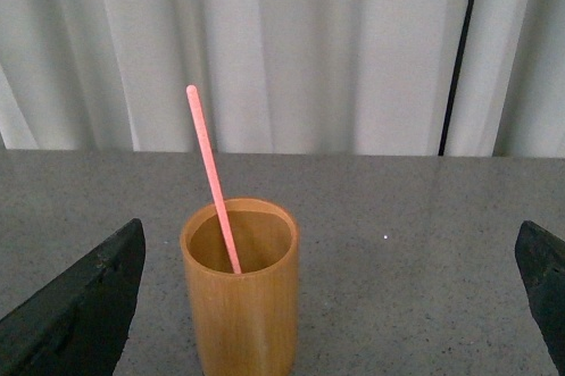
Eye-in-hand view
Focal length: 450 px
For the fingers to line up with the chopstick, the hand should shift 6.2 centimetres left.
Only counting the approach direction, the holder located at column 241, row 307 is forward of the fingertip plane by 11.7 centimetres.
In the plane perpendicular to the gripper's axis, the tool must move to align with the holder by 3.6 centimetres left and 17.1 centimetres down.
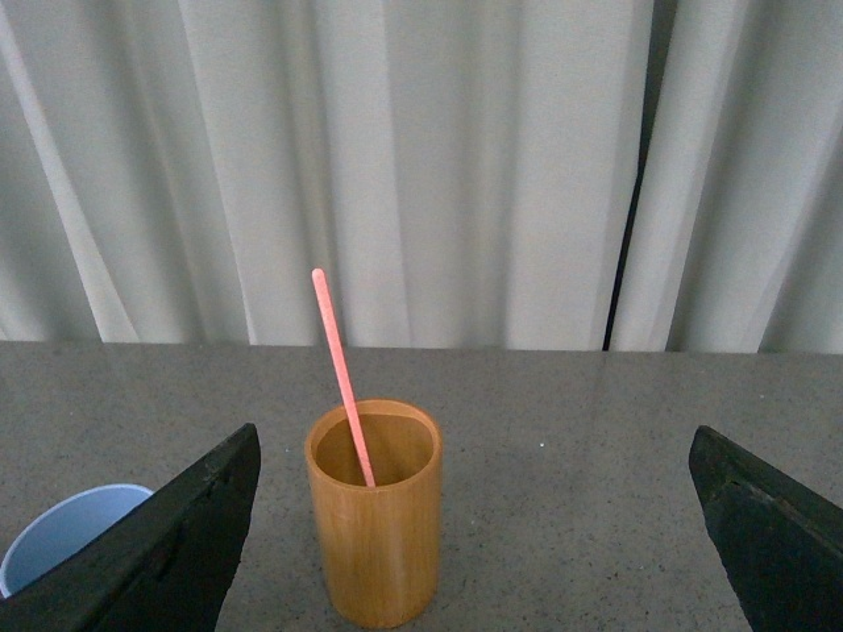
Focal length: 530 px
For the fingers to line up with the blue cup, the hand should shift 21.6 centimetres left.
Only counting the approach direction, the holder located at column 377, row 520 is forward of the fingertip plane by 11.8 centimetres.
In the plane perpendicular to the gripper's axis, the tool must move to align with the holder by 3.3 centimetres left and 16.8 centimetres down.
